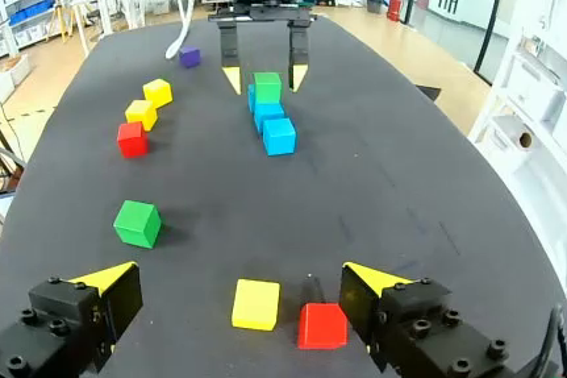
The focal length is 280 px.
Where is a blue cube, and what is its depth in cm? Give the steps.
Location: (278, 132)
Edge pixels: (279, 119), (279, 154)
Apparent size = 154 - 119 = 35 px
Actual size ≈ 4.0 cm
Depth = focal length × actual size / apparent size = 280 × 4.0 / 35 = 32.0 cm
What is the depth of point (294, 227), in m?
0.253
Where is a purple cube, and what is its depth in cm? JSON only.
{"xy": [191, 54], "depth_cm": 47.1}
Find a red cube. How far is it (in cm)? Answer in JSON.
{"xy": [322, 331], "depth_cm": 16.0}
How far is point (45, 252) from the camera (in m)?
0.220
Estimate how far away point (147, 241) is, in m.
0.224
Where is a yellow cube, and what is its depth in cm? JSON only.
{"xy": [258, 298], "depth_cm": 17.7}
